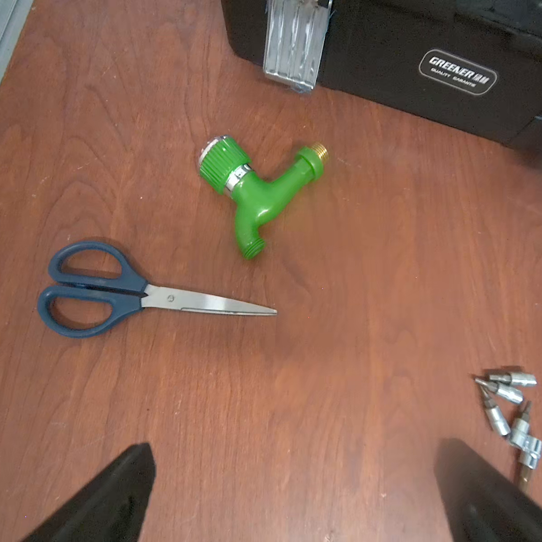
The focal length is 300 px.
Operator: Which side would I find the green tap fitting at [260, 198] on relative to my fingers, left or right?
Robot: My answer: left.
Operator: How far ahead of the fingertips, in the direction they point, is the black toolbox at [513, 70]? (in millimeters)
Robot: 206 millimeters forward.
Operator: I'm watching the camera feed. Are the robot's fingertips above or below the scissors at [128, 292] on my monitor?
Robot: The robot's fingertips appear below the scissors at [128, 292] in the photo.
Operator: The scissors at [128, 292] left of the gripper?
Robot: yes
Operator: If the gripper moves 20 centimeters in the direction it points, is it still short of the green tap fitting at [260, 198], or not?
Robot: no
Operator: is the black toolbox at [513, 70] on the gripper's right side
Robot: yes
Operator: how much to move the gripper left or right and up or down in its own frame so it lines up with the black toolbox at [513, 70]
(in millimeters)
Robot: Move 162 millimeters right and 116 millimeters up.
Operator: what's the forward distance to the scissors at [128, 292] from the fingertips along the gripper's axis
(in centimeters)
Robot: Estimated 13.6 centimeters.
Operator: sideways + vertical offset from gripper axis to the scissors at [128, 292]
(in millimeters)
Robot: You'd move 126 millimeters left and 22 millimeters down.
